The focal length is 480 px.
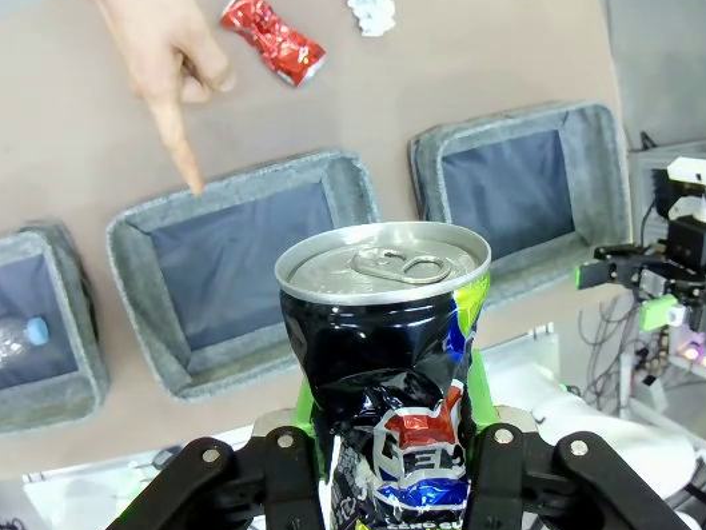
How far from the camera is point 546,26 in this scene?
2.023 feet

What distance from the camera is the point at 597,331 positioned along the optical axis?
192.5 cm

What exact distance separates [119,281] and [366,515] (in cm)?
42.4

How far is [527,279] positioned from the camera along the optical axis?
0.62m

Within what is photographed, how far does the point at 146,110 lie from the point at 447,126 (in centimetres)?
37.3

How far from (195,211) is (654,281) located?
1.610ft

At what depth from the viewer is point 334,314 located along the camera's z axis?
10.3 centimetres

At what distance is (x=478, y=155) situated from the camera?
2.032ft

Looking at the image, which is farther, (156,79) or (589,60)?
(589,60)

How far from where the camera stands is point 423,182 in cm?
57.6

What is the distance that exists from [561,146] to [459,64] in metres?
0.20

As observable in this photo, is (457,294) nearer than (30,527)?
Yes

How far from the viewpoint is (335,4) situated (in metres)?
0.54

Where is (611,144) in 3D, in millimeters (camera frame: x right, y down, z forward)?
(364, -168, 599)

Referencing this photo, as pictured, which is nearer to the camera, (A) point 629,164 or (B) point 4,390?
(B) point 4,390

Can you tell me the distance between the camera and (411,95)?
1.928ft

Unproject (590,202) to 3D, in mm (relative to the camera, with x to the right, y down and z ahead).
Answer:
(361, -94, 671)

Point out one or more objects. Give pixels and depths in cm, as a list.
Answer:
- dented dark can (389,367): 10.6 cm
